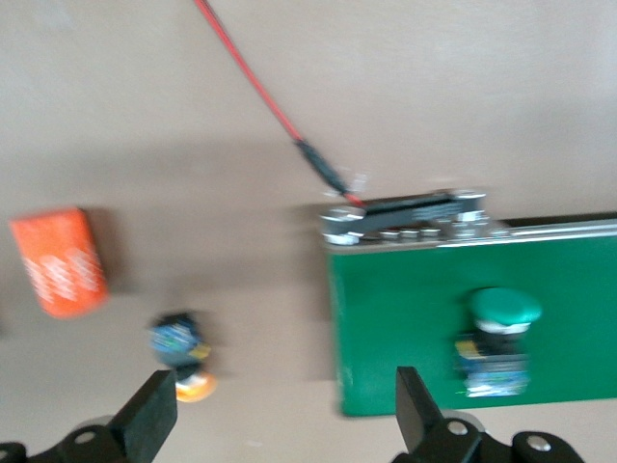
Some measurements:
Rotate the picture so its left edge becomes the top. Is the orange cylinder near [54, 240] now below or above the green button near [504, 306]?
Options: below | above
-> above
Which way, right or left in the image, would the green button near [504, 306] be shoved if the orange cylinder near [54, 240] were pushed straight into it?
Options: left | right
-> right
